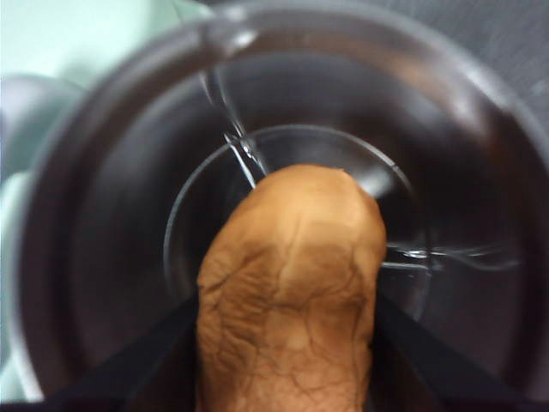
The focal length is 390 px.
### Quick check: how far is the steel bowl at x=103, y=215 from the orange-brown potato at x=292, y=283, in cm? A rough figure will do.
About 9 centimeters.

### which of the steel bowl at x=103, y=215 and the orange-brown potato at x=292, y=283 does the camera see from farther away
The steel bowl sits farther back.

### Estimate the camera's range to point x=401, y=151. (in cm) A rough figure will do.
About 15 centimeters from the camera.

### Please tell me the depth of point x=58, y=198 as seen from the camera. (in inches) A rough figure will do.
I'd say 5 inches.

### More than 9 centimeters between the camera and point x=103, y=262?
Yes

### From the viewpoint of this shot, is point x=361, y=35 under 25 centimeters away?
Yes

